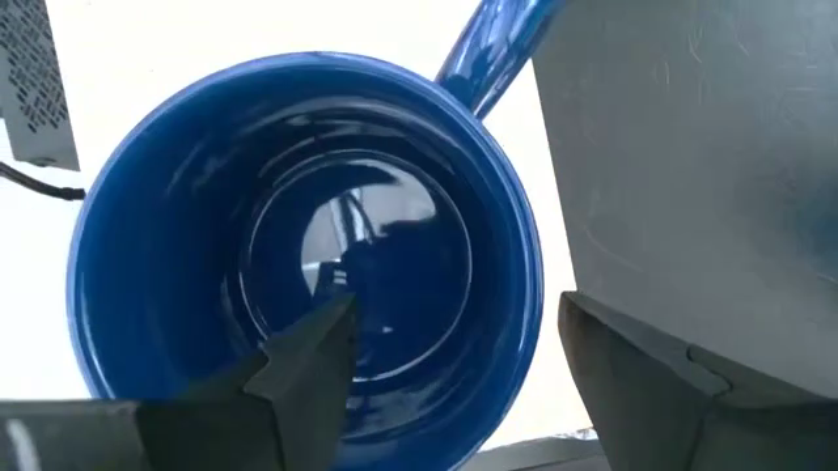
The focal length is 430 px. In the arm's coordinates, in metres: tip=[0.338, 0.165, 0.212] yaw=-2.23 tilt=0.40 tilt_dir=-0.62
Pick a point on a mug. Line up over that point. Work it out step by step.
Mug: at (301, 262)
Going straight down, the gripper lands at: (454, 300)
Gap right in the image ≈ -0.055 m
Gap up in the image ≈ 0.013 m
Image right, in the arm's axes = (cos(yaw), sin(yaw)) = (cos(-2.23), sin(-2.23)) = (-0.612, -0.790)
Image up, in the arm's axes = (-sin(yaw), cos(yaw)) = (0.790, -0.612)
Move = gap right * image right + gap up * image up = -0.055 * (-0.612, -0.790) + 0.013 * (0.790, -0.612) = (0.044, 0.035) m
Target = tip + move = (0.338, 0.165) + (0.044, 0.035) = (0.382, 0.200) m
Distance to move = sqrt(0.044^2 + 0.035^2) = 0.056 m
Lined up to begin with (within 0.02 m)? 0.056 >= 0.02, so no
